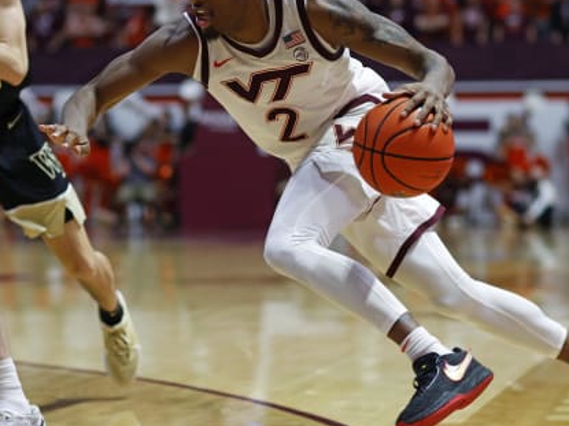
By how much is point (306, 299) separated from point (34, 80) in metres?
9.35

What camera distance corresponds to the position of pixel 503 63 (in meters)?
17.2

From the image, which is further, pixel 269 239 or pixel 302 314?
pixel 302 314

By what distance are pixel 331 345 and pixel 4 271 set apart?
474cm

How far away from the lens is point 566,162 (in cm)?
1743

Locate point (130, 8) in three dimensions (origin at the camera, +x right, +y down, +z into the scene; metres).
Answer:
(-2.03, -2.71, 19.56)

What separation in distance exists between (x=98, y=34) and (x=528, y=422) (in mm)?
14327

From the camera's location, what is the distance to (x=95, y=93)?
5.07 m

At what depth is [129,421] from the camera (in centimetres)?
566

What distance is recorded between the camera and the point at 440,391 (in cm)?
478

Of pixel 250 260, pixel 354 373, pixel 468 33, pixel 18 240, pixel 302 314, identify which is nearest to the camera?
pixel 354 373

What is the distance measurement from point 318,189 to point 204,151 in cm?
1169

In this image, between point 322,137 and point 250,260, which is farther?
point 250,260

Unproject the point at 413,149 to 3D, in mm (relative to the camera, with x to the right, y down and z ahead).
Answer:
(404, -198, 4655)

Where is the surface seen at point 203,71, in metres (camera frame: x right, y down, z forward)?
(-0.28, -0.49, 5.14)

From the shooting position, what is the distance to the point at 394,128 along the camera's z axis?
4.68 meters

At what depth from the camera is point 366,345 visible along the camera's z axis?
25.0ft

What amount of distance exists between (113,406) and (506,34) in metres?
12.9

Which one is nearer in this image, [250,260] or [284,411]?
[284,411]

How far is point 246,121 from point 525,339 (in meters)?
1.23

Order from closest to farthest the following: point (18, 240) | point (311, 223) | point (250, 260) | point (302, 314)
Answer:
1. point (311, 223)
2. point (302, 314)
3. point (250, 260)
4. point (18, 240)

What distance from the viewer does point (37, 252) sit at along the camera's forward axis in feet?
44.4

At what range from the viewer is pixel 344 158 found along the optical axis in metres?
5.08
